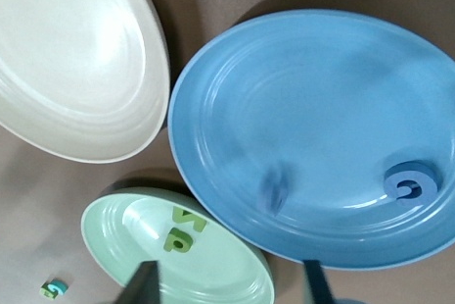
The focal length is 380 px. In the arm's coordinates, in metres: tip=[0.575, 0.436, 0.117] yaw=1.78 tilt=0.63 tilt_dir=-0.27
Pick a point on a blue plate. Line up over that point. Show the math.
Blue plate: pixel (297, 110)
Spot straight below the gripper: (291, 130)
Gap right in the picture ~ 0.003 m
Gap up in the picture ~ 0.016 m
Picture right, in the arm's axes = (cos(yaw), sin(yaw)) = (cos(1.78), sin(1.78)) = (-0.208, 0.978)
Picture up, in the arm's axes = (-sin(yaw), cos(yaw)) = (-0.978, -0.208)
Move = gap right * picture right + gap up * picture up = 0.003 * (-0.208, 0.978) + 0.016 * (-0.978, -0.208) = (-0.016, 0.000) m
Goal = tip + move = (0.575, 0.436) + (-0.016, 0.000) = (0.559, 0.436) m
Distance to move = sqrt((-0.016)**2 + 0.000**2) = 0.016 m
Already lined up (within 0.02 m)? 0.016 < 0.02, so yes
